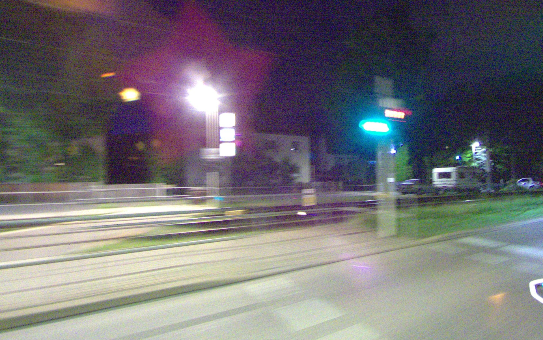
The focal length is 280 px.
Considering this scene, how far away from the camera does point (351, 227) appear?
7.27 metres

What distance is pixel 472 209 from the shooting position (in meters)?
11.0

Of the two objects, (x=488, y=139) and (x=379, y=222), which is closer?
(x=379, y=222)

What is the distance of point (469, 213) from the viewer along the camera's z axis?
29.7 feet

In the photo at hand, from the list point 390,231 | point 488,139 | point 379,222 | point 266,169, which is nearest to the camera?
point 390,231

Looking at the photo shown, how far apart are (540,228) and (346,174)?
31.7 m

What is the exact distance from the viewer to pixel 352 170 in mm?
40385

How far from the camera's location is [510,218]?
8489 mm

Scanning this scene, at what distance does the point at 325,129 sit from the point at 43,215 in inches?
1463

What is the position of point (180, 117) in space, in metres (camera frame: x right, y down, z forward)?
(-9.78, -5.51, 29.34)

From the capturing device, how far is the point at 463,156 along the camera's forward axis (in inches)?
1775

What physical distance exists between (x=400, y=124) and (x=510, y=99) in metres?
33.4

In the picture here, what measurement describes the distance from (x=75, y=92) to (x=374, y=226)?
1602 centimetres

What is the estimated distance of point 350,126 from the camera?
2145 centimetres

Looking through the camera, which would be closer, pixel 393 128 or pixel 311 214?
pixel 393 128

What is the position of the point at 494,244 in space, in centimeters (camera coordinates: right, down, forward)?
(468, 147, 590)

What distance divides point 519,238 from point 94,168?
21.8 metres

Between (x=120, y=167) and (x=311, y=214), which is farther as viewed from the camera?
(x=120, y=167)

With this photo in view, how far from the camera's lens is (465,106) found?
40944 millimetres

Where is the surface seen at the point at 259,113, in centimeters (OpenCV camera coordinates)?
(-182, -718, 3534)

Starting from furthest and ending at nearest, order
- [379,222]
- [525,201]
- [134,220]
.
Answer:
[525,201] > [134,220] > [379,222]

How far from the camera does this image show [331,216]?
950cm

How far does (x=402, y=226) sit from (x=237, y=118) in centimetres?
2650
